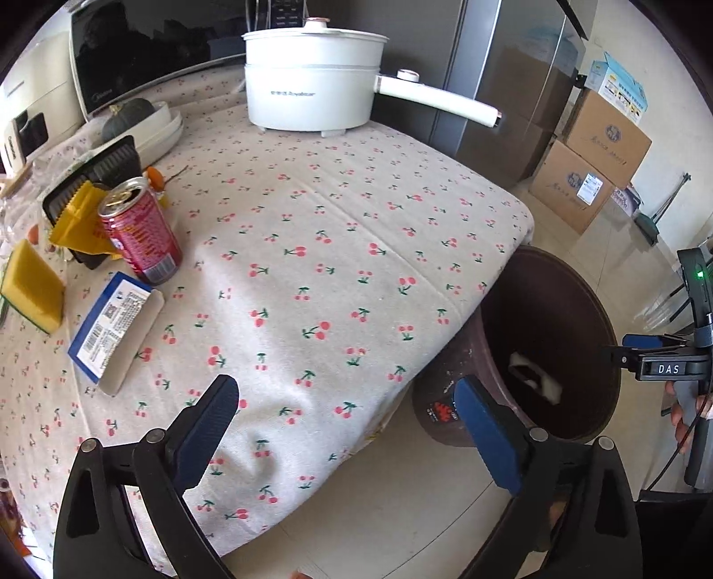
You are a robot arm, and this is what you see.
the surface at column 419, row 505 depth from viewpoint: 36.6 cm.
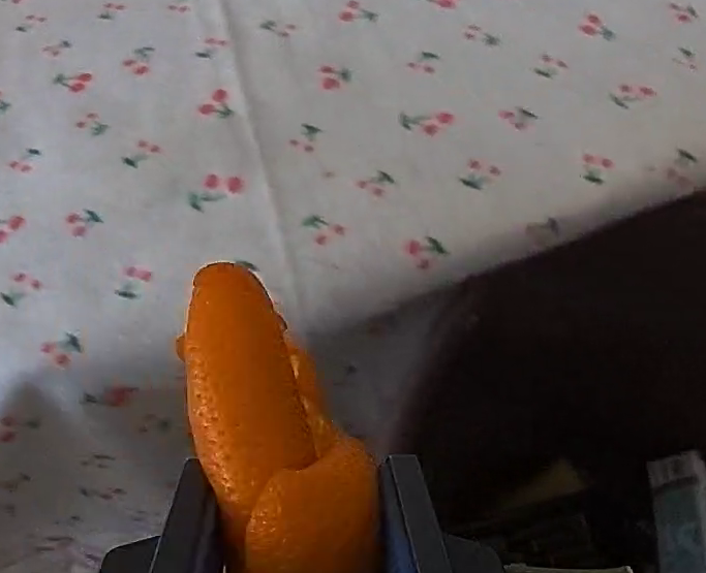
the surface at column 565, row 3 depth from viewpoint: 29.2 cm.
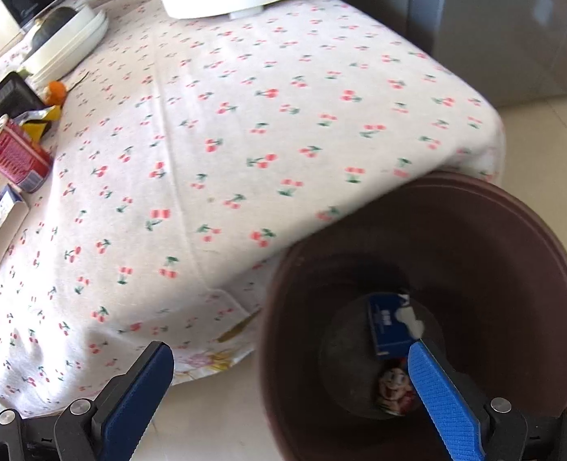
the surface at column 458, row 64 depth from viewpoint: 37.4 cm.
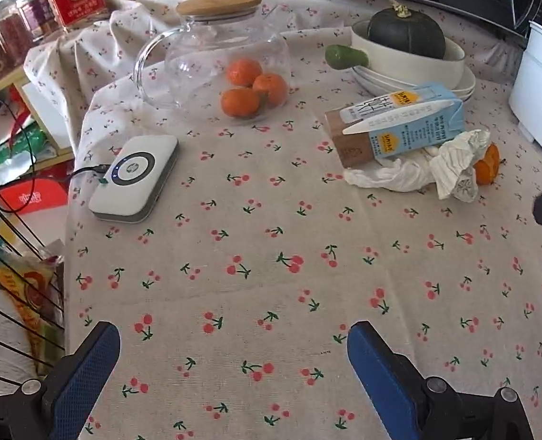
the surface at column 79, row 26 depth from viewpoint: 32.8 cm.
